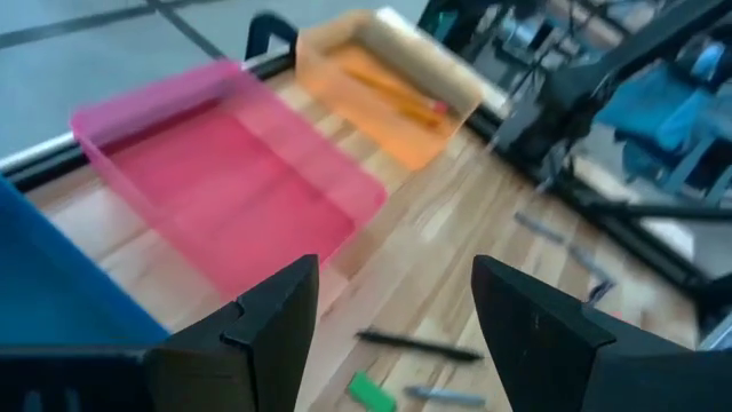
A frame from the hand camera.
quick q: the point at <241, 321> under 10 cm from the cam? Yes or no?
Yes

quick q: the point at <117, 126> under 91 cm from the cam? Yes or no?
Yes

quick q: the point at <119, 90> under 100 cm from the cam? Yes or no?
No

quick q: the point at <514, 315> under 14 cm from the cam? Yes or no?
Yes

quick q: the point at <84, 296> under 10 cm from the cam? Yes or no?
No

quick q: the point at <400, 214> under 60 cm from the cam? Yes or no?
Yes

